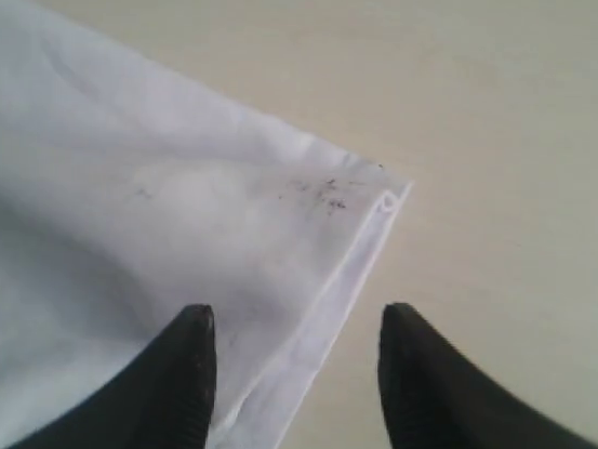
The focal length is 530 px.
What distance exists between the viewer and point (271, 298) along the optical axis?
0.218 metres

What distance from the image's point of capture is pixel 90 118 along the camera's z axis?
0.216 m

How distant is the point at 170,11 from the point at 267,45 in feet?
0.136

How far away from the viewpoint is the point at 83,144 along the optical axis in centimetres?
21.7

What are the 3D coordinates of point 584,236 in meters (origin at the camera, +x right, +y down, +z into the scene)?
(0.113, 0.005, 0.215)

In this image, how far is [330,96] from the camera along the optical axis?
21.2 cm

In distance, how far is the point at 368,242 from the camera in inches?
8.55

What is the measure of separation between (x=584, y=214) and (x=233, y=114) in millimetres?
145

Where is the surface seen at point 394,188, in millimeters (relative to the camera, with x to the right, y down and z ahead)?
(38, -14, 214)

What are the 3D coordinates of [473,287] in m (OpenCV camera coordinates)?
(0.070, 0.025, 0.218)

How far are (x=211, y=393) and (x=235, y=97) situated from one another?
0.429 ft

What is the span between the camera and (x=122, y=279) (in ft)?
0.721

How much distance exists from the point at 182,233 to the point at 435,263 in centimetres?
10.3

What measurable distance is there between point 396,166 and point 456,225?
0.034 metres

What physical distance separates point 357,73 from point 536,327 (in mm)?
125

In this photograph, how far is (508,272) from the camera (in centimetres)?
21.7

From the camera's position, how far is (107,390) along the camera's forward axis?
8.3 centimetres

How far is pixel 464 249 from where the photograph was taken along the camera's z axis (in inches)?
8.52
